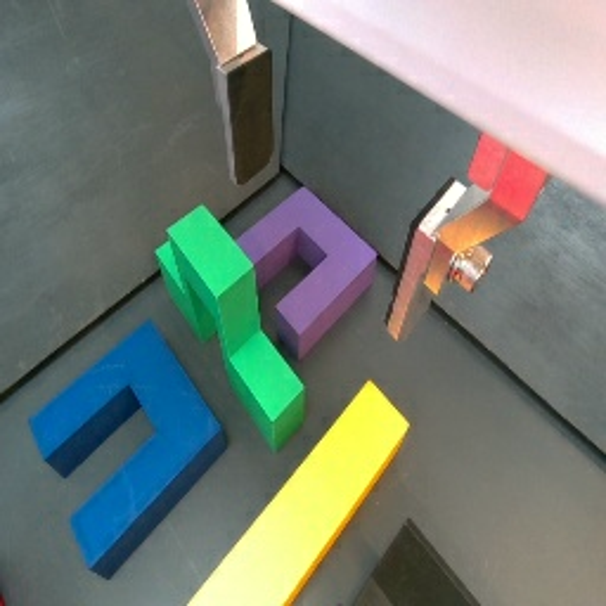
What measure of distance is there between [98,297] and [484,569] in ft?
1.14

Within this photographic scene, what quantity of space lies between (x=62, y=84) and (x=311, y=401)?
289mm

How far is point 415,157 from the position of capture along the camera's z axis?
355 mm

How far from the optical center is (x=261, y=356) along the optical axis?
27.4 cm

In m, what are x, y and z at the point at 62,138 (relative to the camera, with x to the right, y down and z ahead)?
(-0.198, -0.107, 0.312)

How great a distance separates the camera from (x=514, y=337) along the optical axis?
0.31 metres

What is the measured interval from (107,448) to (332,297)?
0.661ft

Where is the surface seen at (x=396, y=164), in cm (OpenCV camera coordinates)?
(9.9, -10.4, 36.4)

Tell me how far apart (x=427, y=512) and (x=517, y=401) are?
4.41 inches

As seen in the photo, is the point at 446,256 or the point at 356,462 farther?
the point at 356,462

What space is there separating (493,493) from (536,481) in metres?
0.04

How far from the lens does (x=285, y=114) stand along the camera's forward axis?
16.95 inches

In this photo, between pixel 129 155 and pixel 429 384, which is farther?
pixel 129 155

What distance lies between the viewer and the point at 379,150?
37.3 centimetres

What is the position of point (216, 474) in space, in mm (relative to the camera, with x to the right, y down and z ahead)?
(-60, 95, 278)

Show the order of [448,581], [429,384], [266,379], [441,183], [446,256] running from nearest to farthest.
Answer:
1. [446,256]
2. [448,581]
3. [266,379]
4. [429,384]
5. [441,183]

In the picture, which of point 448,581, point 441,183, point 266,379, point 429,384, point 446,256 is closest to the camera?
point 446,256

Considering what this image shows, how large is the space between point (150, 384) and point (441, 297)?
25.6 cm

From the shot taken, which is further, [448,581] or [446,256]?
[448,581]

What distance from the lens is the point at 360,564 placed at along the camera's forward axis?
9.91 inches

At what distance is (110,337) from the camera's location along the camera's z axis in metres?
0.33

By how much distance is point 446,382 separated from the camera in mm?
315

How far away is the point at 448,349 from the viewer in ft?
1.08
